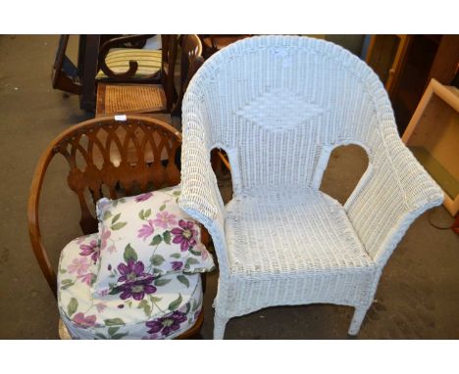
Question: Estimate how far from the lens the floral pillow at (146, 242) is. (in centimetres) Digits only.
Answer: 161.4

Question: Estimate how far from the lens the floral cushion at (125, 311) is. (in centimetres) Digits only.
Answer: 158.5

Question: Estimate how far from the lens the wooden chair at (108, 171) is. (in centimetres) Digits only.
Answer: 185.0

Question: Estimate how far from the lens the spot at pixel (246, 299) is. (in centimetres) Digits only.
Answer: 163.3

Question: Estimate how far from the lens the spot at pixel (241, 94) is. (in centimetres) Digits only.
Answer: 176.2

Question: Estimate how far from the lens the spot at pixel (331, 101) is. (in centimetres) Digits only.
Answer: 177.9

